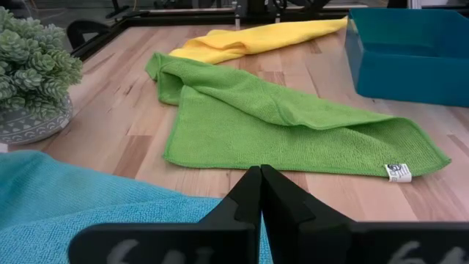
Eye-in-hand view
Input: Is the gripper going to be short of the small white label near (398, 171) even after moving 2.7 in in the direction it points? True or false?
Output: True.
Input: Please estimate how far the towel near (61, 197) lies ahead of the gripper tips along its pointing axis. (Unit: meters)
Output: 0.083 m.
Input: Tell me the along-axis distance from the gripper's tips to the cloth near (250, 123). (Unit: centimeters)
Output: 19.3 cm.
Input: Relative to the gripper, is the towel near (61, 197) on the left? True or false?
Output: True.
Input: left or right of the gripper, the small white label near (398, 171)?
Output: Right.
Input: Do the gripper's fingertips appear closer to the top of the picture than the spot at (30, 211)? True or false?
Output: True.
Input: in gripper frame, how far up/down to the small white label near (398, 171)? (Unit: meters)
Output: Down by 0.059 m.
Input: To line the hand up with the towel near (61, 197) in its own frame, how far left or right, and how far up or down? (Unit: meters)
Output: Left by 0.169 m and down by 0.071 m.
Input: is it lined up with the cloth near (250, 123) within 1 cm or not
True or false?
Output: False.
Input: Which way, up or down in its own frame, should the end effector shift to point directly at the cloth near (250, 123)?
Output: Down.
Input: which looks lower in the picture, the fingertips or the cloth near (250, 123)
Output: The fingertips.
